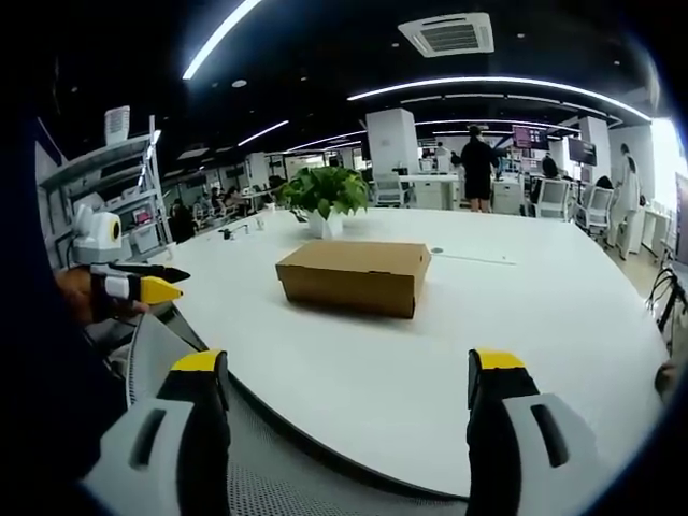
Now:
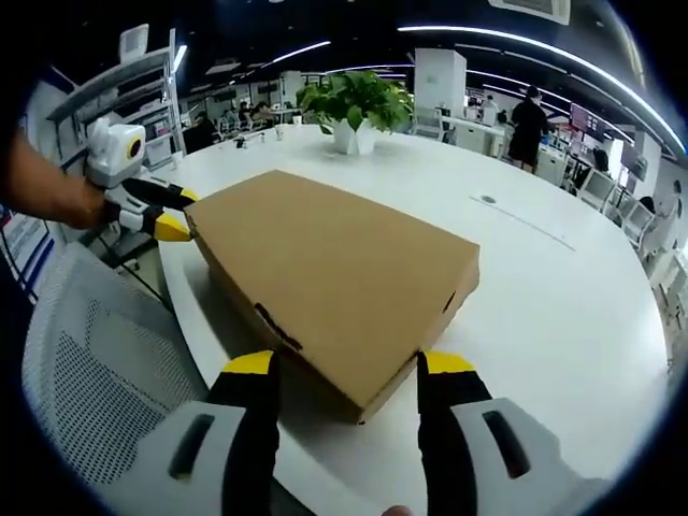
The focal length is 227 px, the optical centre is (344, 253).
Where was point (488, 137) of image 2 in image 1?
[445, 185]
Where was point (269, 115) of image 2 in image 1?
[240, 200]
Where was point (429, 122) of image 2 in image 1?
[389, 185]
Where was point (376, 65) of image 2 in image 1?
[333, 136]
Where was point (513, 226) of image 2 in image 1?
[457, 265]
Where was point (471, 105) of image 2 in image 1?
[425, 157]
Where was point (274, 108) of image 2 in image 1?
[244, 192]
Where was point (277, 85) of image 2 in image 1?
[244, 168]
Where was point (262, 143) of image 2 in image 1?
[247, 234]
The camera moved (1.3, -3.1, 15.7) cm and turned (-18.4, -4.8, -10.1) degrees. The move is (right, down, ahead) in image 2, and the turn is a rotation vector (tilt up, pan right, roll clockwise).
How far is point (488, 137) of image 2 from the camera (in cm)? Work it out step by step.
In image 1: (445, 185)
Lens distortion: too large to triangulate
Depth by eye ≈ 236.0 cm
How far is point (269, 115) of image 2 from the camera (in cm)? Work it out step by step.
In image 1: (240, 200)
Lens distortion: too large to triangulate
Depth by eye ≈ 494.2 cm
